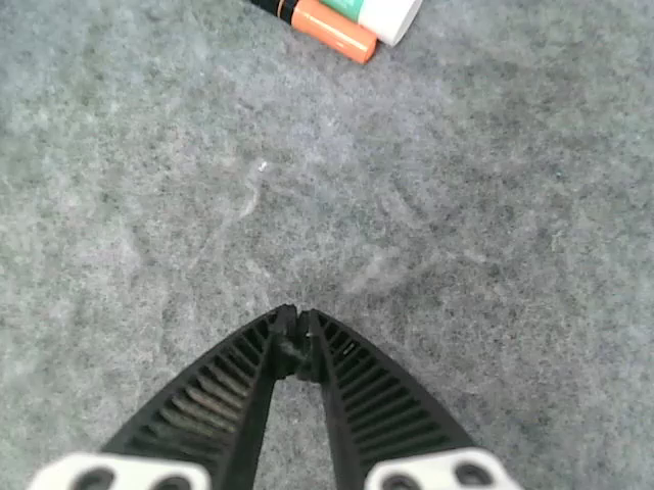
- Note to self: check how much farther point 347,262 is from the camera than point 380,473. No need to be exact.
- 7 cm.
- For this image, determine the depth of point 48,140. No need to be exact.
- 14 cm.
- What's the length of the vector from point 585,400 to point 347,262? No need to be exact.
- 8 cm.
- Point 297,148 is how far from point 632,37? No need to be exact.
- 12 cm.
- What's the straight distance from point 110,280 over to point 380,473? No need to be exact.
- 10 cm.
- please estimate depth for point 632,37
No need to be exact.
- 16 cm.
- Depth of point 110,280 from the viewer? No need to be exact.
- 14 cm.
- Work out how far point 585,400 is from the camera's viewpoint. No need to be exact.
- 14 cm.
